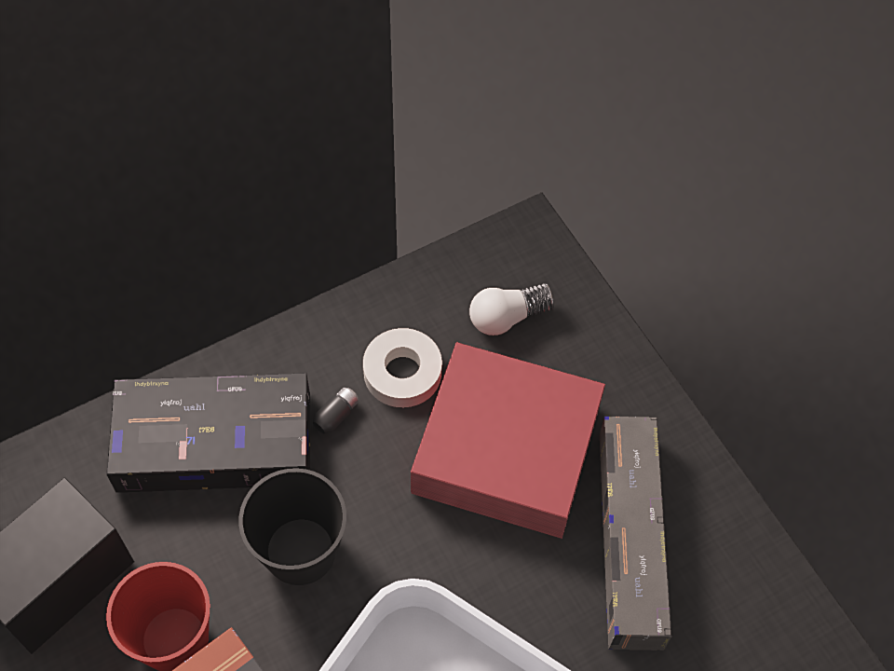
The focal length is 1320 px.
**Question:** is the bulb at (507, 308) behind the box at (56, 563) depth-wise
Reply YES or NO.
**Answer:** YES

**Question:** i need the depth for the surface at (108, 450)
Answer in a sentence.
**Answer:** From the viewpoint of this photo, the surface at (108, 450) is 109.5 centimeters away.

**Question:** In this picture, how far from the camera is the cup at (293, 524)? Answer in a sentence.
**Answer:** From the viewpoint of this photo, the cup at (293, 524) is 110.4 centimeters away.

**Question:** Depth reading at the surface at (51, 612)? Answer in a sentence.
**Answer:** The camera sees the surface at (51, 612) at a depth of 102.9 centimeters.

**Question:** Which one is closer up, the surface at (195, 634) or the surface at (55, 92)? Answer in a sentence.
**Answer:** Of the surface at (195, 634) and the surface at (55, 92), the one in front from the camera's view is the surface at (195, 634).

